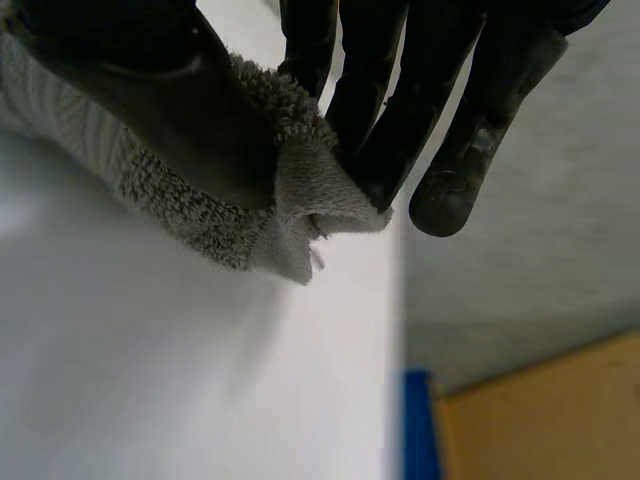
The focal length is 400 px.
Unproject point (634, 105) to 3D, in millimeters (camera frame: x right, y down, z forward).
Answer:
(606, -250, 744)

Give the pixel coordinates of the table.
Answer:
(150, 380)

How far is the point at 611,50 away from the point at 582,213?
0.365m

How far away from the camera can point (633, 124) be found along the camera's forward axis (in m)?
0.765

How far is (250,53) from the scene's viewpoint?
46.1 cm

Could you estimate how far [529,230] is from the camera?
976mm

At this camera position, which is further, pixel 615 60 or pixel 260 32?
pixel 615 60

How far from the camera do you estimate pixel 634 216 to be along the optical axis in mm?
887

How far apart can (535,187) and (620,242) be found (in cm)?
26.6

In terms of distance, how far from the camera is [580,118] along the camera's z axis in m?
0.780

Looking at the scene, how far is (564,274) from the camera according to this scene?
40.93 inches

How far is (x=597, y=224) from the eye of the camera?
3.025 feet

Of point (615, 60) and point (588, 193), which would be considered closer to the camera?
point (615, 60)

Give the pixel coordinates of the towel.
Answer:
(300, 190)

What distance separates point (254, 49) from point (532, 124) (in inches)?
24.36

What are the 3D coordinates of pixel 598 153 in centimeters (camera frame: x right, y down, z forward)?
(59.0, -17.4, 81.6)

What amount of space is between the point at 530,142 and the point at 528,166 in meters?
0.059

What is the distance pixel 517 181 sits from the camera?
0.898 m
